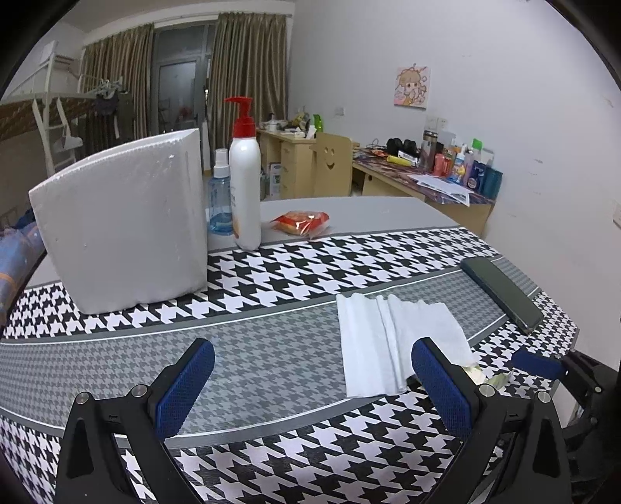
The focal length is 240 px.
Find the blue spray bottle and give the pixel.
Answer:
(219,202)
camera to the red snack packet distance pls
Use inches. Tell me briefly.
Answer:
I'd estimate 14 inches.
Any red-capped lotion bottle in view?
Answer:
Yes.
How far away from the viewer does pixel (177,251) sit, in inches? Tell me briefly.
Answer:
I'd estimate 8 inches.
